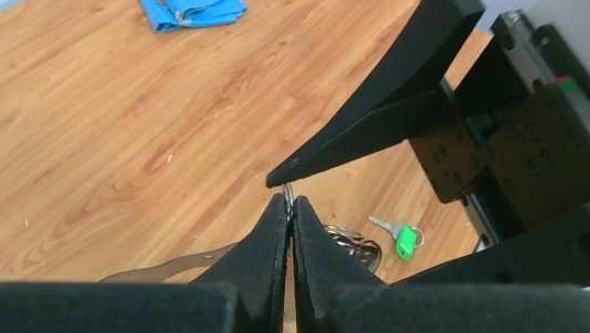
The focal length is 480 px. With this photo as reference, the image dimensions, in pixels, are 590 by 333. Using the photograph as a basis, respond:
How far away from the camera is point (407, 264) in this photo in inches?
21.32

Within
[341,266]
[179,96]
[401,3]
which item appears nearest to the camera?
[341,266]

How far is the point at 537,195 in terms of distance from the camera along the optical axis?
0.550 ft

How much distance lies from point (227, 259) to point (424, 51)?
0.119m

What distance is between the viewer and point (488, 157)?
0.187m

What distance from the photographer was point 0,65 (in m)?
0.606

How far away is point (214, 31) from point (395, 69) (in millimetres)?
561

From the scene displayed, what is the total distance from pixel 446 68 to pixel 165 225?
1.335 ft

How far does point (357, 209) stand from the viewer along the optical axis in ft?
1.869

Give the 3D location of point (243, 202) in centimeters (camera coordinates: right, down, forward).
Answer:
(-5.9, 4.1, 55.2)

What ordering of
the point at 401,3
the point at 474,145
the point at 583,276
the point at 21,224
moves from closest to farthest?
the point at 583,276 → the point at 474,145 → the point at 21,224 → the point at 401,3

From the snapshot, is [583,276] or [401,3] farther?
[401,3]

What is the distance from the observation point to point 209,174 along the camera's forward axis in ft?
1.857

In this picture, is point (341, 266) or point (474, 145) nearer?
point (341, 266)

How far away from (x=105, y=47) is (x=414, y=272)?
19.70 inches

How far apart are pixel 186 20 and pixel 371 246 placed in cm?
41.7

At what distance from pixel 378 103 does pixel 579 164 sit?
75 millimetres

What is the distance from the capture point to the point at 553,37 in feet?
0.516

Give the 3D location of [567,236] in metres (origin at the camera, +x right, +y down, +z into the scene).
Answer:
(0.080, 0.021, 0.141)

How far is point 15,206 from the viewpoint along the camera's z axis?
0.509 meters

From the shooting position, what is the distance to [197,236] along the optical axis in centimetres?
52.1

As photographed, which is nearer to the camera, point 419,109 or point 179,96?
point 419,109

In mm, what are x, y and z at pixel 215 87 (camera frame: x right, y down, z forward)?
(-108, -108, 641)
